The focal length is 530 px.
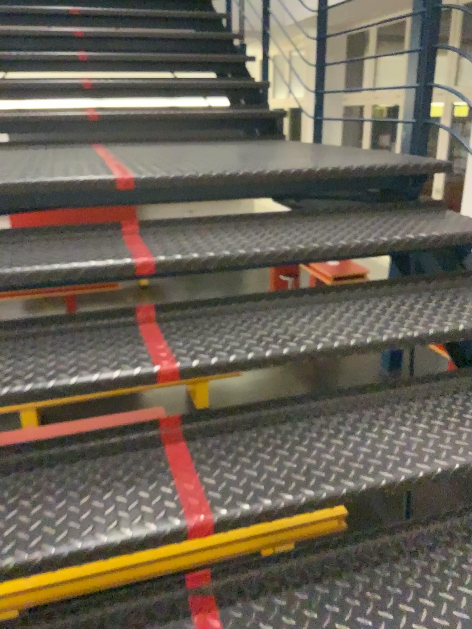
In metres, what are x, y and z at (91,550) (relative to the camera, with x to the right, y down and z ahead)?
(-0.25, 0.43, 0.93)

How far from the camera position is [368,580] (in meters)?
1.05

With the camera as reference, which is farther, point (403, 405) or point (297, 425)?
point (403, 405)

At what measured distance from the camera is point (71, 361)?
3.96 ft

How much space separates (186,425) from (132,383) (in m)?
0.19

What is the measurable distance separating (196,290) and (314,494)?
718mm

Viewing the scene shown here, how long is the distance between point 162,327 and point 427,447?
695mm

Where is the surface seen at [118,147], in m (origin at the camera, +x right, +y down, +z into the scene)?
(-0.55, -0.75, 2.48)

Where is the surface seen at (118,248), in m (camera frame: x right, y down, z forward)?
(-0.33, -0.17, 1.50)

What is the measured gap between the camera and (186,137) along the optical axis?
9.80 ft

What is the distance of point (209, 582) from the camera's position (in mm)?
1036

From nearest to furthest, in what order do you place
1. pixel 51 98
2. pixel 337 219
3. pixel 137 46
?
1. pixel 337 219
2. pixel 51 98
3. pixel 137 46

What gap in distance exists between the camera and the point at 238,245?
1.49 m

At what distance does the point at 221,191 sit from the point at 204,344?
701 mm

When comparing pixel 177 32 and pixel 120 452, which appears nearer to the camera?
pixel 120 452

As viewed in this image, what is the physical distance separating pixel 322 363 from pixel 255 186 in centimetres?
75

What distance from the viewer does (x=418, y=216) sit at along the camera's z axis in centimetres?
177

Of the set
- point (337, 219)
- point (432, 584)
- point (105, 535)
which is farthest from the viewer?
point (337, 219)

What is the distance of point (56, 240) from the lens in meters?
1.55

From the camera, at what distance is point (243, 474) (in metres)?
1.09

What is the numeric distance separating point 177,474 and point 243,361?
299 millimetres

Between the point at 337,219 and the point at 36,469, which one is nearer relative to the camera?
the point at 36,469

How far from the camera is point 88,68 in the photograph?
3441 mm
